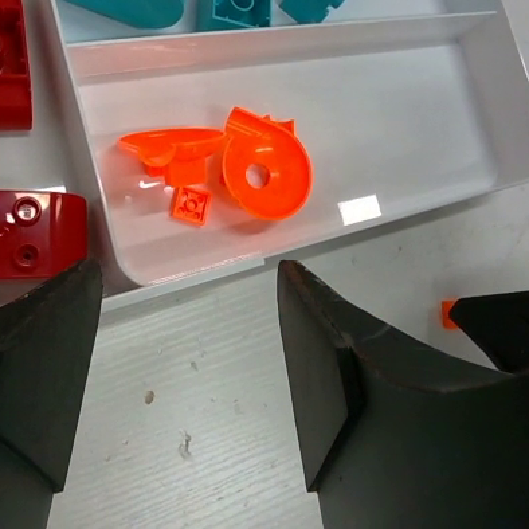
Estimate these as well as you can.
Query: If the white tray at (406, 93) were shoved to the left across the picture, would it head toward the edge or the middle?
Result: the middle
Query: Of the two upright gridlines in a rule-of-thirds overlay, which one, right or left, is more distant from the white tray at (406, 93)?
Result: left
